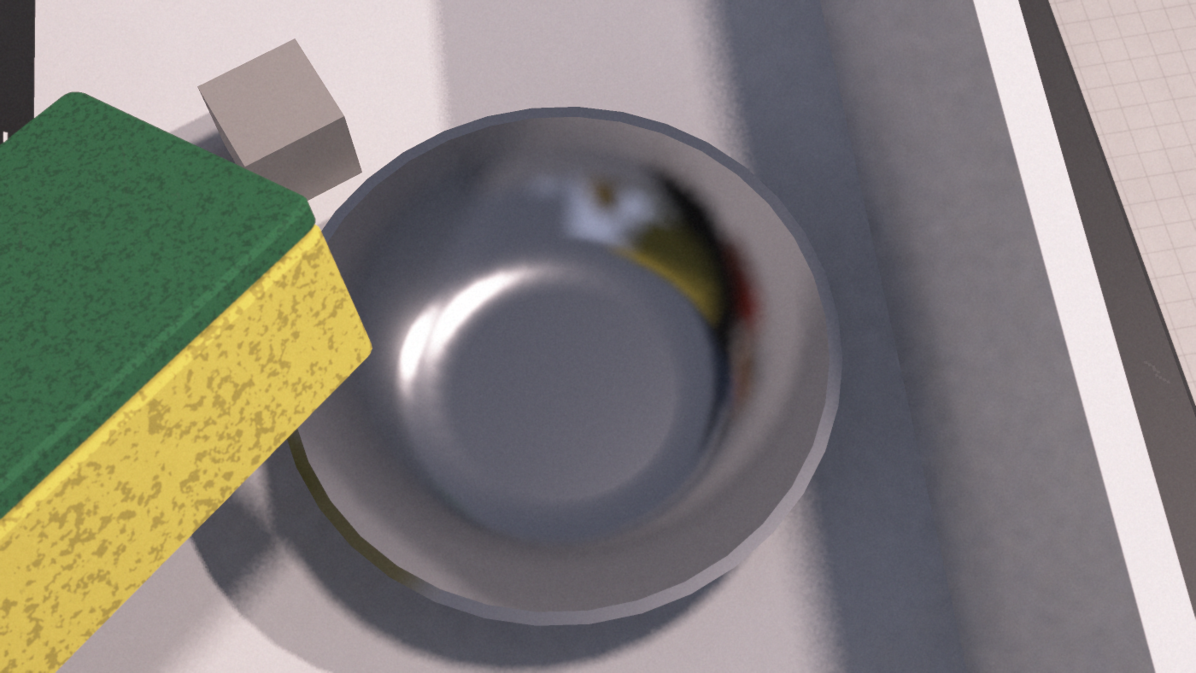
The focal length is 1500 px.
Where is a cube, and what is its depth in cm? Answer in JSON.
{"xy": [283, 122], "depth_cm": 38.2}
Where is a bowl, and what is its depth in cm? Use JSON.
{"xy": [571, 367], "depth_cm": 37.9}
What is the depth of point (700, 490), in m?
0.360
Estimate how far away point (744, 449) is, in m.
0.360
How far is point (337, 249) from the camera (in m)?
0.365
